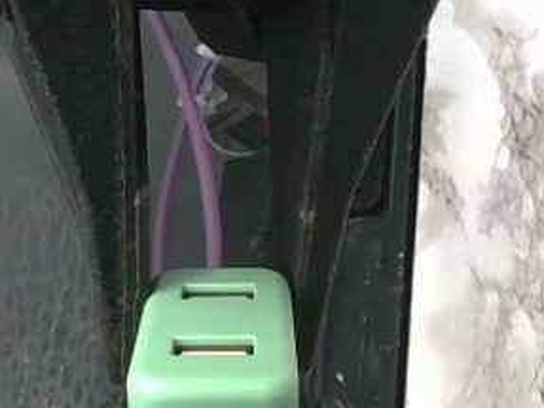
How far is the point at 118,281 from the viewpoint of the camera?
0.137 metres

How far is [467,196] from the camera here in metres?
0.401

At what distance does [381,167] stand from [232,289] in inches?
11.72

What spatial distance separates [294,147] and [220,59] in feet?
1.322

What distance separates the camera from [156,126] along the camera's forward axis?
0.550m

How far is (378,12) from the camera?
12.6cm

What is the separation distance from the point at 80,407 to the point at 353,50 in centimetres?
42.8

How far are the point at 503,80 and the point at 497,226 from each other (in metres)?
0.077

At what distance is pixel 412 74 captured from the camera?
451 mm

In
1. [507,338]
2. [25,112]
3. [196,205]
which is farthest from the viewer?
[25,112]

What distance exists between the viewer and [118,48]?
0.122m

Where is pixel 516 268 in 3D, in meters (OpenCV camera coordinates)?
(0.110, 0.030, 0.372)

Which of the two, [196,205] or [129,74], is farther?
[196,205]

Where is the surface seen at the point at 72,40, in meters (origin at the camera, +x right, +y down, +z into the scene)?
(-0.028, -0.023, 0.119)

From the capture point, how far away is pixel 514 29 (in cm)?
42.1

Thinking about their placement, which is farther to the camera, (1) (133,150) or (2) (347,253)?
(2) (347,253)

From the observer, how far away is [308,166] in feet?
0.456

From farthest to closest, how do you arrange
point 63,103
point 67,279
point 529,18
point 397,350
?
point 67,279
point 529,18
point 397,350
point 63,103

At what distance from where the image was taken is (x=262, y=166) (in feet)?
1.593

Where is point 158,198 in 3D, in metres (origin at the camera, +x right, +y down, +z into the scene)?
(-0.073, -0.003, 0.528)

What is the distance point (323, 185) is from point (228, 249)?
34.1 cm
